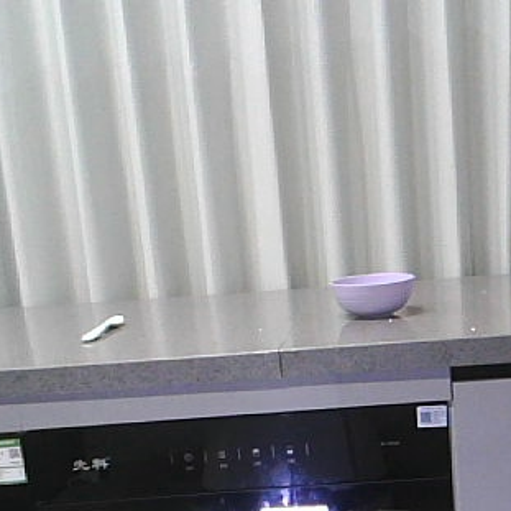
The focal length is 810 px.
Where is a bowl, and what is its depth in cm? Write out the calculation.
Position in the image: (362, 294)
Edge pixels: (336, 294), (409, 294)
Size in pixels = 409 - 336 = 73 px
Physical size: about 11.4 cm
Depth = focal length * physical size / size in pixels = 810 * 11.4 / 73 = 126.5 cm
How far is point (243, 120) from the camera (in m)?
1.669
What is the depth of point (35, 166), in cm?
170.6
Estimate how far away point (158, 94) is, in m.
1.662
